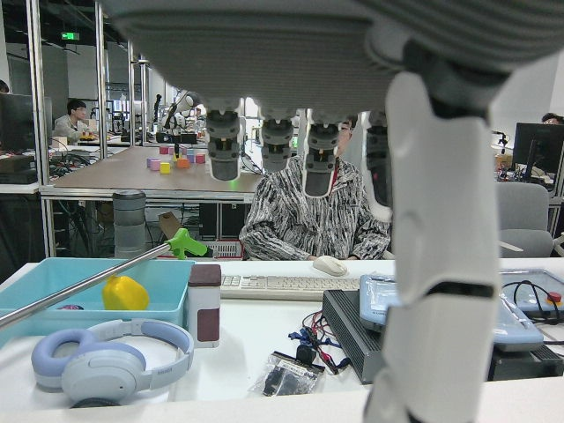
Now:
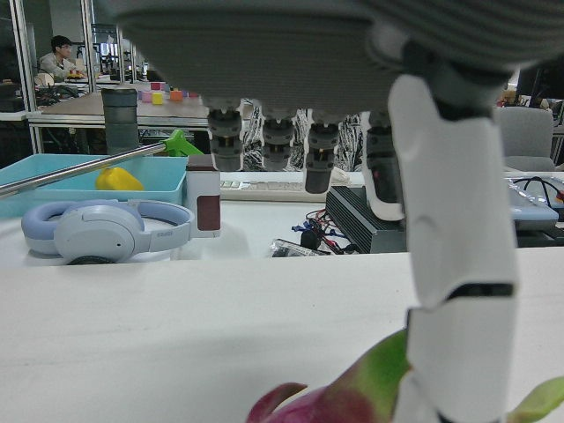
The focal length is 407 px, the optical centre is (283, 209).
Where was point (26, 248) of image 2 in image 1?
[34, 379]
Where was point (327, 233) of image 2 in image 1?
[323, 341]
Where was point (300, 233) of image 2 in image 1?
[296, 342]
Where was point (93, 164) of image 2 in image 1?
[101, 276]
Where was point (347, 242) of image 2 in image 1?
[342, 355]
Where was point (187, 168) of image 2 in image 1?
[188, 284]
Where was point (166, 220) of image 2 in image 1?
[168, 341]
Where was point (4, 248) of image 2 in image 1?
[13, 377]
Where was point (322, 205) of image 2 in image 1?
[319, 305]
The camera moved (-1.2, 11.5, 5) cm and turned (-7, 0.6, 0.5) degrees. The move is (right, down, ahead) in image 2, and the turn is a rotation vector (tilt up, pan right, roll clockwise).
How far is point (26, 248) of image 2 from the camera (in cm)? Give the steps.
Match in image 1: (34, 379)
Lens distortion: small
Without the rotation = (34, 379) rotated by (7, -0.6, -0.5) degrees = (40, 326)
Parallax in y = 326 - 248 = 78 px
Pixels from centre = 326 - 209 = 117 px
Depth = (focal length * move down - pixels from centre * move ahead) / parallax = (407 * 11.5 - 117 * 5) / 78 = (4680.5 - 585) / 78 = 4095.5 / 78 = 52.5 cm
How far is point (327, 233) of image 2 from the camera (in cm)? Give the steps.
Match in image 1: (323, 341)
Lens distortion: small
Without the rotation = (323, 341) rotated by (7, -0.6, -0.5) degrees = (318, 287)
Parallax in y = 287 - 233 = 54 px
Pixels from centre = 287 - 209 = 78 px
Depth = (focal length * move down - pixels from centre * move ahead) / parallax = (407 * 11.5 - 78 * 5) / 54 = (4680.5 - 390) / 54 = 4290.5 / 54 = 79.5 cm
